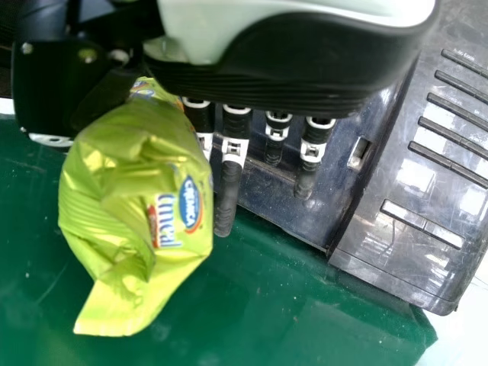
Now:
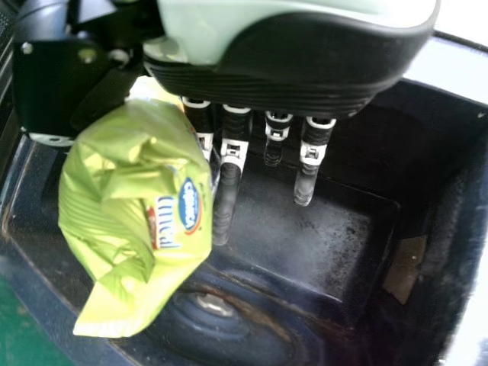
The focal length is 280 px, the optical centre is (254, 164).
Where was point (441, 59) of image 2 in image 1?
out of view
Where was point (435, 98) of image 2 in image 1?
out of view
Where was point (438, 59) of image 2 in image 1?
out of view
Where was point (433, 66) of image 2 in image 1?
out of view
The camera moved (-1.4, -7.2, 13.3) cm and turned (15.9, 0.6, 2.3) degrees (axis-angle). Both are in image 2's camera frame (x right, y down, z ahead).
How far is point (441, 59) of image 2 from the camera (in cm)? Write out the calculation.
Match in image 1: out of view, so can't triangulate
Depth by eye ≈ 11.6 cm
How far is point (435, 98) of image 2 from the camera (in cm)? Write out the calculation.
Match in image 1: out of view, so can't triangulate
Depth by eye ≈ 12.2 cm
